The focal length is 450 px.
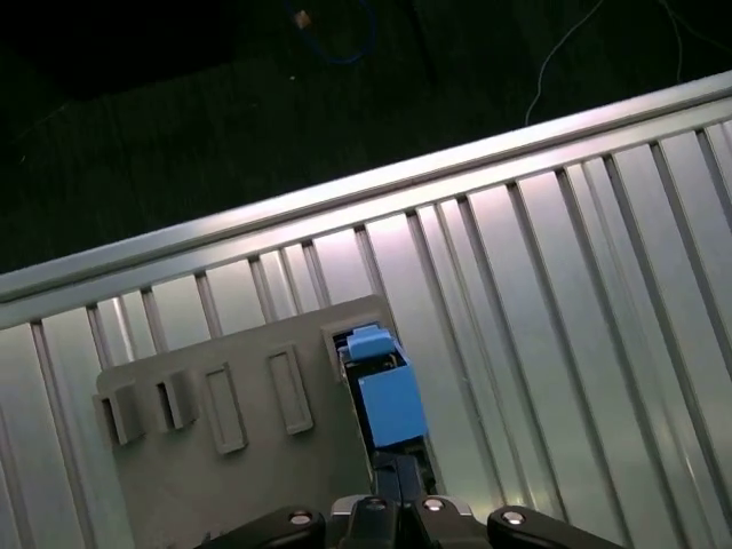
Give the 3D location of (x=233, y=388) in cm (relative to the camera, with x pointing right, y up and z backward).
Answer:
(-9.0, -7.4, -30.7)

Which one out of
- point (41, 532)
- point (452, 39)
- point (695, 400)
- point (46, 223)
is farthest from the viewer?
point (452, 39)

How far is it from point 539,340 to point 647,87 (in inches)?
49.98

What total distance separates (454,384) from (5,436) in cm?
31.3

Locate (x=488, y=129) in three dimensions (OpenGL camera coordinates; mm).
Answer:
(329, 404, -1210)

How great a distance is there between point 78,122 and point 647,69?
1543 mm

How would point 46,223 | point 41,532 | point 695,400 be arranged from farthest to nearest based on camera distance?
point 46,223, point 695,400, point 41,532

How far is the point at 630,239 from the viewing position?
0.342 meters

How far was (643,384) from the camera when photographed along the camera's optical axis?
33.3cm

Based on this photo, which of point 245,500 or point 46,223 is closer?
point 245,500

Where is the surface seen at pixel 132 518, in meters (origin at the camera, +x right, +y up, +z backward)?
(-0.157, -0.160, -0.300)

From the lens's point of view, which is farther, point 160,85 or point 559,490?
point 160,85

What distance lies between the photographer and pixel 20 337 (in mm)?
313

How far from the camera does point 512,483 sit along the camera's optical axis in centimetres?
32.3

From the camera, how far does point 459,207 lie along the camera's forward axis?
34.1 cm

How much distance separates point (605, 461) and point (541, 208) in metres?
0.192

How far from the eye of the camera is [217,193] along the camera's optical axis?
1.157 metres

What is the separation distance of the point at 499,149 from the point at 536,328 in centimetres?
13.7

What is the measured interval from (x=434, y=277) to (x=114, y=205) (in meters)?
1.076

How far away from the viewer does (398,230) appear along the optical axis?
13.13 inches

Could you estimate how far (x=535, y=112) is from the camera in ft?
4.007

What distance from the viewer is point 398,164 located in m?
0.337

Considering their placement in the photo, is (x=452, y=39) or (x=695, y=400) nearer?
(x=695, y=400)
